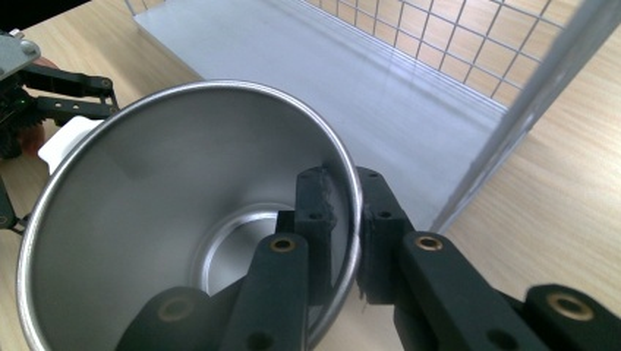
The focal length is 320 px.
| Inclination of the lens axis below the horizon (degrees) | 58 |
